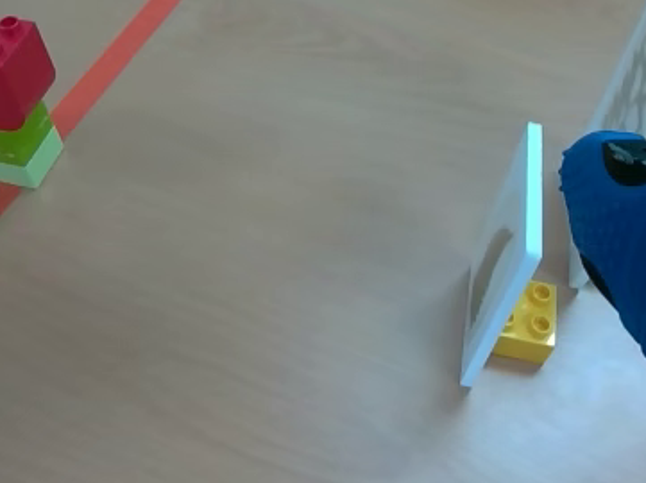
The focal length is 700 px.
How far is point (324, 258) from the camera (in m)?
0.361
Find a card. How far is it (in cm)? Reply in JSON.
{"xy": [509, 249], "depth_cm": 26.4}
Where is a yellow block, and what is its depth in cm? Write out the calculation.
Position in the image: (530, 331)
Edge pixels: (518, 359), (554, 287)
Size in pixels = √((554 - 518)² + (359 - 287)²) = 80 px
Real size ≈ 3.7 cm
Depth = focal length × real size / size in pixels = 700 × 3.7 / 80 = 32.4 cm
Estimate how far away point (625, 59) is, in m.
0.336
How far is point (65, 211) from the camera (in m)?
0.376
